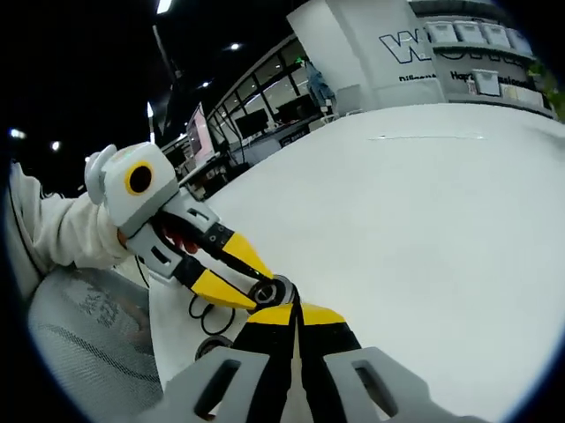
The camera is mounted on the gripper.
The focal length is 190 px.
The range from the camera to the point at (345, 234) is 177 mm.
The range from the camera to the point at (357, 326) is 99 mm.
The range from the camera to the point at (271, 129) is 2546 mm.
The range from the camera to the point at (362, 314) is 105 mm.
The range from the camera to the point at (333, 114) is 2232 mm.
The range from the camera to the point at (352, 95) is 1854 mm.
